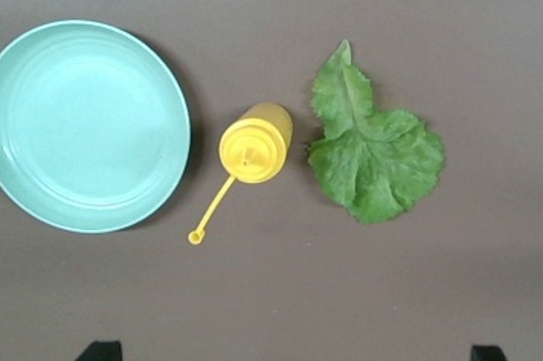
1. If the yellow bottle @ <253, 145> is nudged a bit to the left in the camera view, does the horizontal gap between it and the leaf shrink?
No
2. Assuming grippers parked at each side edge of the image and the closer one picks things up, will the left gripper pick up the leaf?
No
